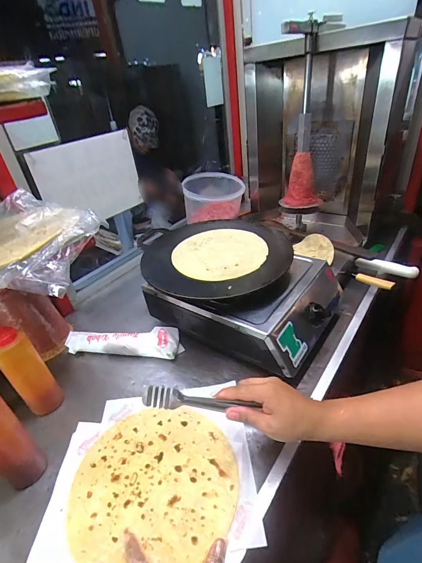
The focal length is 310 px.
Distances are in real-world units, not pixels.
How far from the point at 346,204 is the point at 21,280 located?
3.150 feet

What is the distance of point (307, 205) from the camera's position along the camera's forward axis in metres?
0.906

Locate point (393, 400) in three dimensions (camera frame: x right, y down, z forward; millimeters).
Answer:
(246, 161, 416)

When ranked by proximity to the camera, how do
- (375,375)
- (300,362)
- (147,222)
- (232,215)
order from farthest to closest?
1. (147,222)
2. (375,375)
3. (232,215)
4. (300,362)

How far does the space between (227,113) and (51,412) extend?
1.153 meters

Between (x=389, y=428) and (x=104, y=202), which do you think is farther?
(x=104, y=202)

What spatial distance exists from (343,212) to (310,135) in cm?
29.4

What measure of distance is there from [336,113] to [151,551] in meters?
0.993

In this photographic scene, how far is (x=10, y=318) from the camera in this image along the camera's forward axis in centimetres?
65.4

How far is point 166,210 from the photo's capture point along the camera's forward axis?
224.8cm

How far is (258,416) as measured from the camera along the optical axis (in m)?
0.429

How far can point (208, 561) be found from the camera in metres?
0.366

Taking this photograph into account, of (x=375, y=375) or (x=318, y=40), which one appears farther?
(x=375, y=375)

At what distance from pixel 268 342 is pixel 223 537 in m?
0.282

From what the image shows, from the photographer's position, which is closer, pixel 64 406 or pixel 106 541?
pixel 106 541

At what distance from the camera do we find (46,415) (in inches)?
23.75

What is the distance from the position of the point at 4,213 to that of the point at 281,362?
61.7 centimetres

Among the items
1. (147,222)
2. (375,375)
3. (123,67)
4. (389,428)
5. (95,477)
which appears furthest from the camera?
(147,222)

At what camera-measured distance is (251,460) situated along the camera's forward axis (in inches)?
18.94

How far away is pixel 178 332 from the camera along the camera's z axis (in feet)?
2.321

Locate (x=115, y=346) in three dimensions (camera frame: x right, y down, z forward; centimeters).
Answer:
(-21.2, 14.5, 68.6)

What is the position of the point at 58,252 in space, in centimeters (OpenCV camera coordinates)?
(-24.2, -4.6, 49.0)

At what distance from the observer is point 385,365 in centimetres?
123.3
